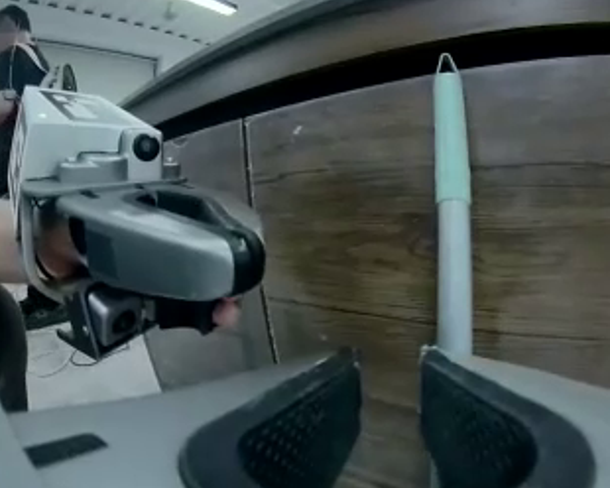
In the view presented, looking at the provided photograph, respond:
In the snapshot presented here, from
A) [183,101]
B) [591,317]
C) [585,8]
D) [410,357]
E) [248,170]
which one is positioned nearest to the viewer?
[585,8]

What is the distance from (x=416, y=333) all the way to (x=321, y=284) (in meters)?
0.104

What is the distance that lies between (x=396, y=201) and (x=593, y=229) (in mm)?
157

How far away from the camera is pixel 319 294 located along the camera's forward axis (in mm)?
308

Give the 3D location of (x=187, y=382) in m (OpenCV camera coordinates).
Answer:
(-0.222, 0.255, 0.545)

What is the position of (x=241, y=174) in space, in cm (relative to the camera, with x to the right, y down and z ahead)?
(-7.4, -7.8, 34.0)

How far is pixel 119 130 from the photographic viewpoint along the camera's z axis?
17.1 cm

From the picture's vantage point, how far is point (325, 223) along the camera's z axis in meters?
0.284

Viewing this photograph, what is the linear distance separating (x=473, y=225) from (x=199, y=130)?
0.343m

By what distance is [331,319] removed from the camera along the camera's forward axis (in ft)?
1.011

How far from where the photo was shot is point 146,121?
44.9 centimetres

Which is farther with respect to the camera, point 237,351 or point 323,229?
point 237,351

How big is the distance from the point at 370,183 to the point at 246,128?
0.530ft

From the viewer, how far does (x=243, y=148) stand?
0.330m

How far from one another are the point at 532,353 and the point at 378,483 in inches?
11.39

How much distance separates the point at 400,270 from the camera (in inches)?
9.83

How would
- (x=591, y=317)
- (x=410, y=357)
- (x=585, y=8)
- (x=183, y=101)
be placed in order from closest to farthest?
(x=585, y=8) → (x=591, y=317) → (x=410, y=357) → (x=183, y=101)

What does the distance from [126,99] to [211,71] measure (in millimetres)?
254

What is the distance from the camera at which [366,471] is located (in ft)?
1.146

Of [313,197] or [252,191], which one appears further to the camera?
[252,191]

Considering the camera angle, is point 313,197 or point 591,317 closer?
point 591,317

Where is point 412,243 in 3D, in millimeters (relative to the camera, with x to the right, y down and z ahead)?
(88, 0, 237)

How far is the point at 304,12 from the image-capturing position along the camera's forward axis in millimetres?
233
